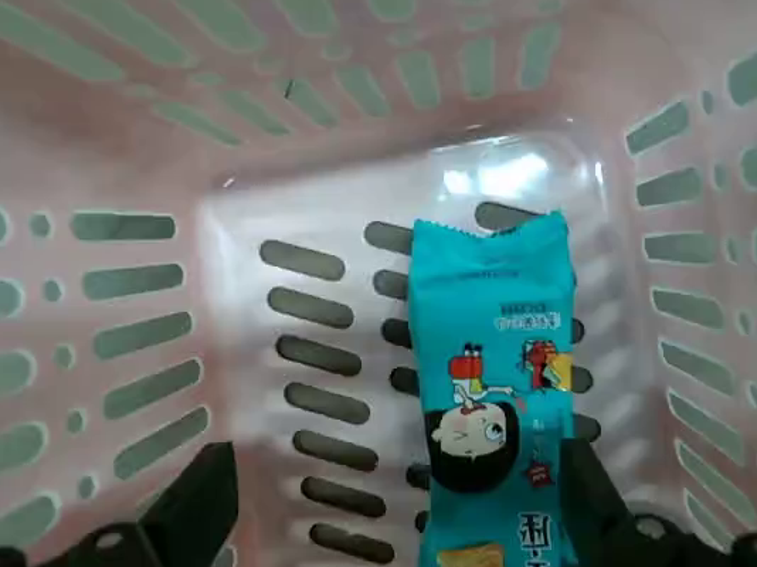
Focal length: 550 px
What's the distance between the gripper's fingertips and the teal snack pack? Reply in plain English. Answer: I estimate 3.1 cm.
